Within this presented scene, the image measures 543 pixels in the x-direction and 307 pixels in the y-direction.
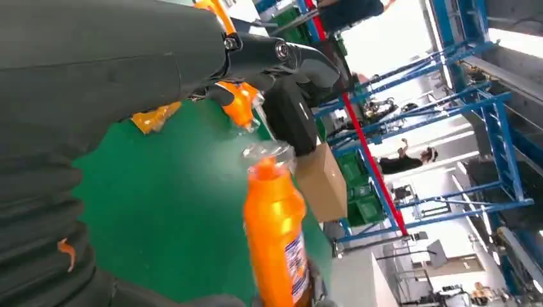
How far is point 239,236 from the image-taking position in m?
0.576

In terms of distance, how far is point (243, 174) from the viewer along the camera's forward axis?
0.685 metres

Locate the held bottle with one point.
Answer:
(276, 224)

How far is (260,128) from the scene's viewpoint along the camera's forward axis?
88.0 centimetres
